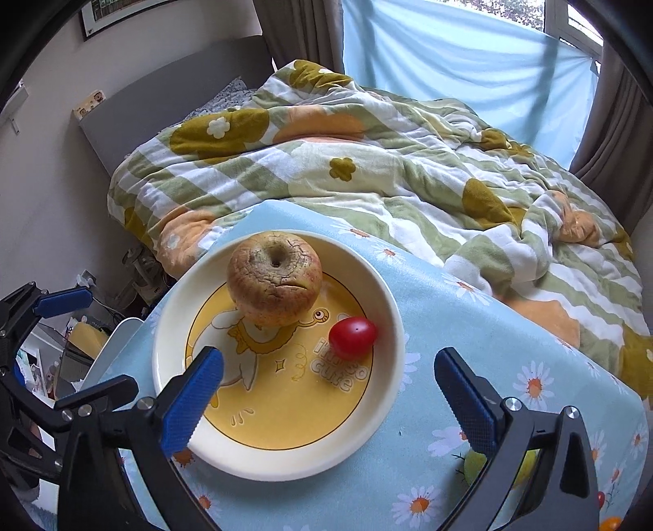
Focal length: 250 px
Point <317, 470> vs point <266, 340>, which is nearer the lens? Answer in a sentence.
Of point <317, 470> and point <266, 340>, the one in front from the camera's view is point <317, 470>.

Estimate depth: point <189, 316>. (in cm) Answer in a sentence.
The distance from the camera to point <189, 316> is 20.6 centimeters.

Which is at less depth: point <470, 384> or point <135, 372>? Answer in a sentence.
In this photo, of point <470, 384> and point <135, 372>, the one closer to the camera is point <470, 384>.

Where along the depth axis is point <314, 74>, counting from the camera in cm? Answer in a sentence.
The camera is separated from point <314, 74> by 69.0 centimeters.

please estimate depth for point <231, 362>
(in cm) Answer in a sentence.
The camera is separated from point <231, 362> by 19.0 centimeters.

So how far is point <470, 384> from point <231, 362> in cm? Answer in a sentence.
Point <470, 384> and point <231, 362> are 17.7 centimeters apart.

